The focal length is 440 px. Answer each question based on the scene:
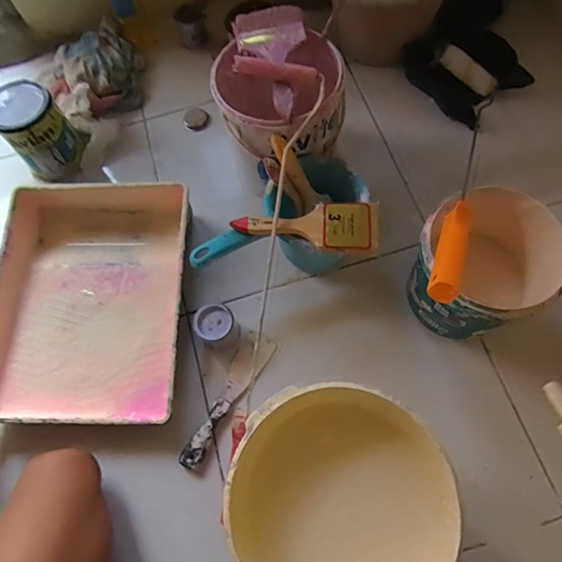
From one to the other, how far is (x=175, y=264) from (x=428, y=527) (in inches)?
18.48

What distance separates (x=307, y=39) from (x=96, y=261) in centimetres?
46.9

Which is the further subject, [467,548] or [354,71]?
[354,71]

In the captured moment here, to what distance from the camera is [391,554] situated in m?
0.41

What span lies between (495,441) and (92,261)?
65.9cm

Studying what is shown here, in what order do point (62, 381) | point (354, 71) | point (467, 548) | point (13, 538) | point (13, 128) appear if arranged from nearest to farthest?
point (13, 538), point (467, 548), point (62, 381), point (13, 128), point (354, 71)

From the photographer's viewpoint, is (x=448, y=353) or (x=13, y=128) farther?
(x=13, y=128)

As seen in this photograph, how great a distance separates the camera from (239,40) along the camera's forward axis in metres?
0.61

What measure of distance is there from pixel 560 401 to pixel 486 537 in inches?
12.10

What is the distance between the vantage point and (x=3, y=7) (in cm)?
94.9

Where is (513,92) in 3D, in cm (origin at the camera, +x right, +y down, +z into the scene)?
(41.5, -33.6, 77.9)

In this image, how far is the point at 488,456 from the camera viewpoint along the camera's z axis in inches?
22.94

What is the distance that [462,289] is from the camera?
621 mm

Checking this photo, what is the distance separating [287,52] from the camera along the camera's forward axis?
0.60 meters

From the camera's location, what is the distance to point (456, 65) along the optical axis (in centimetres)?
78.0

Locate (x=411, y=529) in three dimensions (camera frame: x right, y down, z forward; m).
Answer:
(0.123, 0.233, 0.410)

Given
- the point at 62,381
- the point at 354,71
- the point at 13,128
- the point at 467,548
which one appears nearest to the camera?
the point at 467,548

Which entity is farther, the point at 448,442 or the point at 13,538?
the point at 448,442

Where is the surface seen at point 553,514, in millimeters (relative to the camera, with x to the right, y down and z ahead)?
(345, 295, 553)

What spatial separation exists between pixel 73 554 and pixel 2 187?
0.76 m

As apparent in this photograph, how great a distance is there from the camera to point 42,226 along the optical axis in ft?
2.40

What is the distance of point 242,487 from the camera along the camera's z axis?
475mm

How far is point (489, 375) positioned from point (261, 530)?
377 millimetres
